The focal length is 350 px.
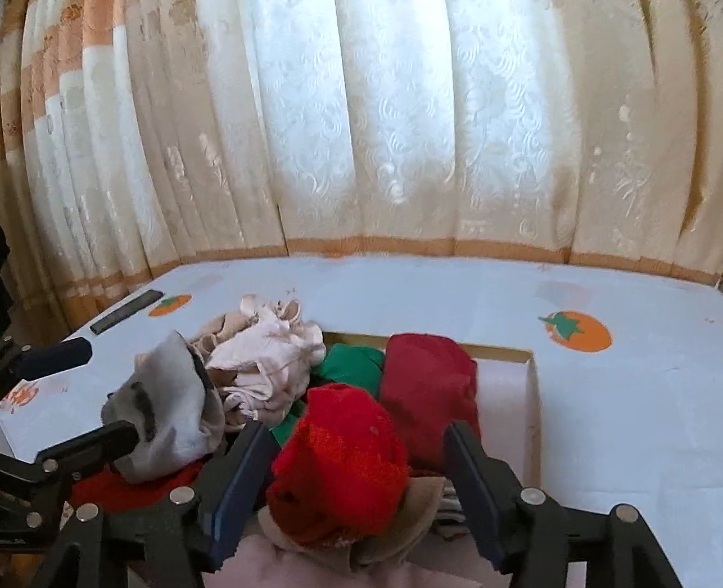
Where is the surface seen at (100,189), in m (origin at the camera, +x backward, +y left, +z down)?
(-0.692, 0.677, -0.302)

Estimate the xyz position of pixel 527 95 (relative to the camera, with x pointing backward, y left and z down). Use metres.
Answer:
(-0.383, -0.227, -0.283)

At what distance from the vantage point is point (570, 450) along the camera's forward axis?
0.188 meters

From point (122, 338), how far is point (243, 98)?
0.457 m

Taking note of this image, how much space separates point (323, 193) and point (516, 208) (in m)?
0.317

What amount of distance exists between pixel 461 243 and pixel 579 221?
0.644 feet

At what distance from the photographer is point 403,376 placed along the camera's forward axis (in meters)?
0.219

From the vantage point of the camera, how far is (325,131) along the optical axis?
0.520 meters

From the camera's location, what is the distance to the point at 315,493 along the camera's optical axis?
11.6 centimetres

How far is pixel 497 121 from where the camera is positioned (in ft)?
1.371

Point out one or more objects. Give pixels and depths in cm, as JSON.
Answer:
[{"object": "red underwear", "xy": [343, 464], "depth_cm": 12.0}, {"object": "box", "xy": [534, 394], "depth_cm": 21.8}]

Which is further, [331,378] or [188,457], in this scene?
[331,378]

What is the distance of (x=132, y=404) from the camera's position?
166mm

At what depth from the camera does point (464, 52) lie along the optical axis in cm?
37.9

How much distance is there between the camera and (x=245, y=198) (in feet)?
2.079

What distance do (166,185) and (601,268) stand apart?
876mm

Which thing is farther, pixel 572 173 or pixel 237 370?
pixel 572 173

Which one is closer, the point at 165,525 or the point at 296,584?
the point at 165,525
